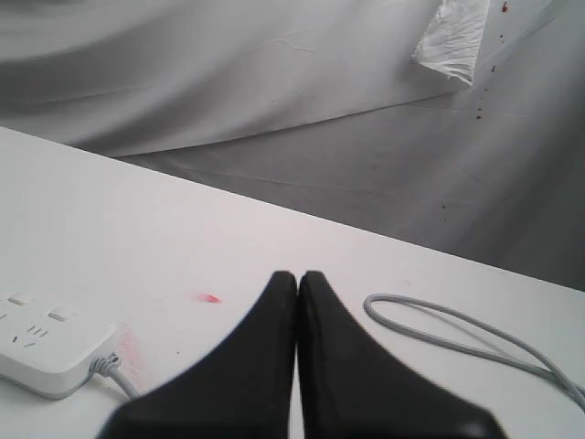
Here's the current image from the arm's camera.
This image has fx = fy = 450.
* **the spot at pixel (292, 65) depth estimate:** 1066 mm
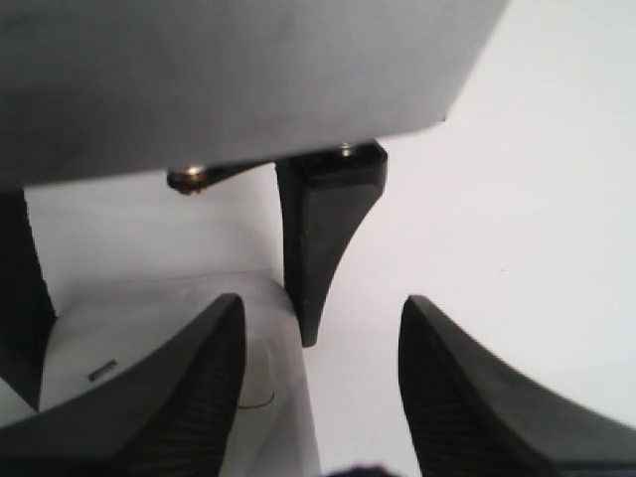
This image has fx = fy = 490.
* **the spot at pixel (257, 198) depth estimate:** 204 mm
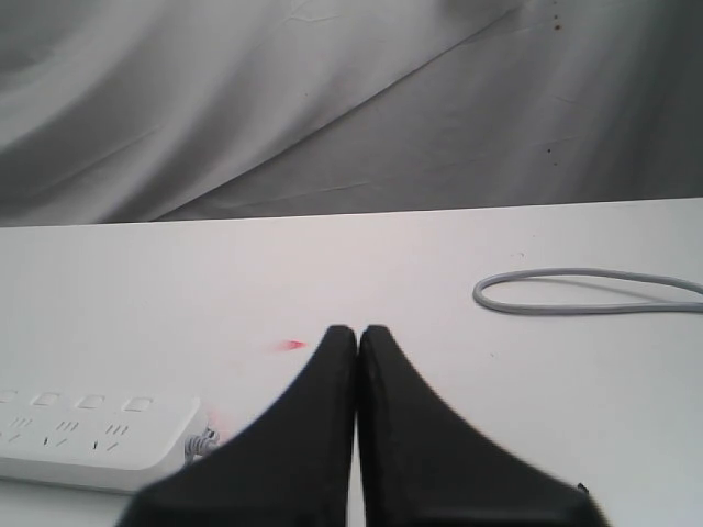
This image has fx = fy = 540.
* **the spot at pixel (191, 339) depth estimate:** 506 mm
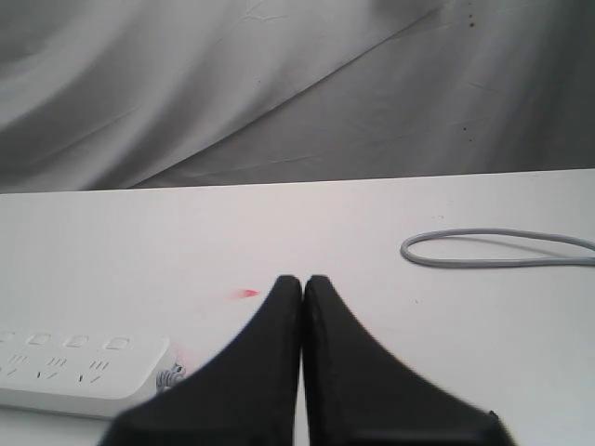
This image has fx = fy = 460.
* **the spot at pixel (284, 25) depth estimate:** 1018 mm
